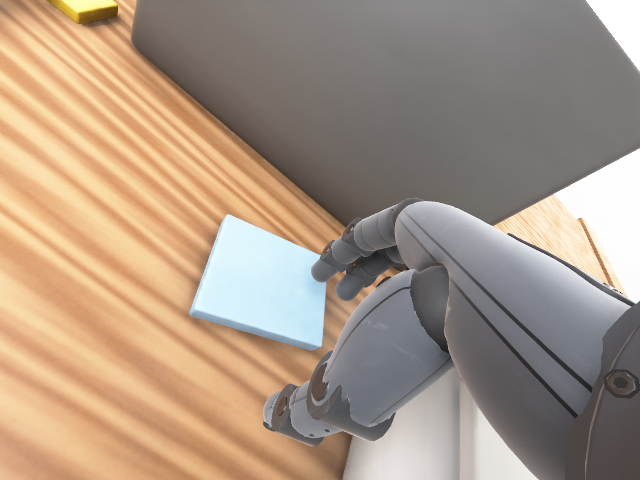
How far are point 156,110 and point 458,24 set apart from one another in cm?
22.4

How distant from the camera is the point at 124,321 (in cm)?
16.4

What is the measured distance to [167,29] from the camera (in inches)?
9.42

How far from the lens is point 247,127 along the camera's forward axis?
271mm

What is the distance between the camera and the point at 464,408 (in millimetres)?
145

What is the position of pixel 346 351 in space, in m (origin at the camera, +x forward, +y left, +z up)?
(0.093, -0.008, -0.034)

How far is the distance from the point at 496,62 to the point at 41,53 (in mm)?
303

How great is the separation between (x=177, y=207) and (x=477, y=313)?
20.4cm

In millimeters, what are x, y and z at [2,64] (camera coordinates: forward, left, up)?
(193, 201, 111)

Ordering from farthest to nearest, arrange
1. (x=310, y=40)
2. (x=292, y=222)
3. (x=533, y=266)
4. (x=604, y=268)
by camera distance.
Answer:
(x=604, y=268), (x=292, y=222), (x=310, y=40), (x=533, y=266)

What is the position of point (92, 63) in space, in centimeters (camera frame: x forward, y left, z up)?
(23.2, 17.3, 13.4)

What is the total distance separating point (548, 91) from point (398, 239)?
0.515 feet

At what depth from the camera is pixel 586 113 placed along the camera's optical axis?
18.6 centimetres

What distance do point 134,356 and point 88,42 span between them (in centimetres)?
24.5

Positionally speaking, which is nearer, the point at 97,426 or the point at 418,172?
the point at 97,426

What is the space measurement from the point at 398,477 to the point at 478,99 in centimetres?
22.8

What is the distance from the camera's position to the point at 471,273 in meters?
0.07

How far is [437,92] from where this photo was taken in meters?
0.20

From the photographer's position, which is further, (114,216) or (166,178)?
(166,178)

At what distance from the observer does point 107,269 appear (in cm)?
17.1

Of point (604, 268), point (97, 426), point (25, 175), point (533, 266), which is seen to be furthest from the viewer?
point (604, 268)

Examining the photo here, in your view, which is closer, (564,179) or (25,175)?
(25,175)

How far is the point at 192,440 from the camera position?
0.16 metres
